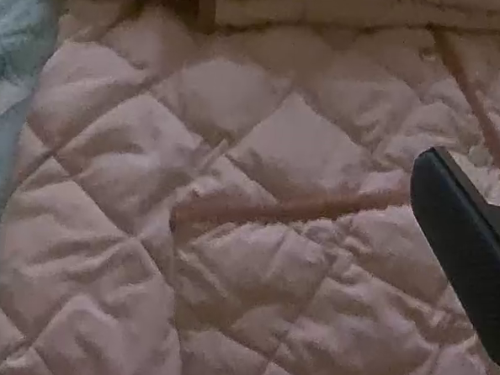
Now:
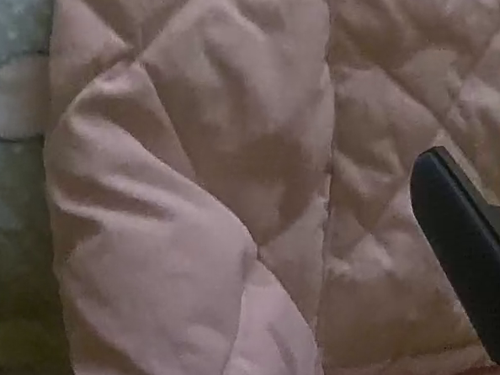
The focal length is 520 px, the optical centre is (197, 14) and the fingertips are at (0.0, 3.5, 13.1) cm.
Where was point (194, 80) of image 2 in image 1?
[69, 355]
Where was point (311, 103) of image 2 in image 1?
[154, 362]
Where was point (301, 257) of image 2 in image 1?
out of view
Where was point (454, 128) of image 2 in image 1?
[284, 360]
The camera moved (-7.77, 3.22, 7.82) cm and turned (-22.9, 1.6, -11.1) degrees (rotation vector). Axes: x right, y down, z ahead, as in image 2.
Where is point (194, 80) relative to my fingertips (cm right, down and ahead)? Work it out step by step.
In image 1: (69, 355)
Lens distortion: too large to triangulate
Depth by eye ≈ 13.8 cm
Right of the camera = (x − centre x) × depth ÷ focal length = (194 − 197) × 13.8 ÷ 520 = -0.1 cm
Down from the camera = (y − centre y) × depth ÷ focal length = (80 − 14) × 13.8 ÷ 520 = 1.8 cm
From the fingertips = (right, down, depth) − fingertips = (-0.1, 1.8, 13.8) − (0.0, 3.5, 13.1) = (-0.1, -1.7, 0.7) cm
Between the fingers? maybe
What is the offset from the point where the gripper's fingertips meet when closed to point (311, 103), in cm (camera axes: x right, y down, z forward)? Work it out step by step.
In image 1: (154, 362)
Lens distortion: too large to triangulate
Depth by eye ≈ 14.9 cm
Right of the camera = (x − centre x) × depth ÷ focal length = (311 − 197) × 14.9 ÷ 520 = 3.3 cm
Down from the camera = (y − centre y) × depth ÷ focal length = (103 − 14) × 14.9 ÷ 520 = 2.6 cm
From the fingertips = (right, down, depth) − fingertips = (3.3, 2.6, 14.9) − (0.0, 3.5, 13.1) = (3.3, -0.9, 1.8) cm
Between the fingers? no
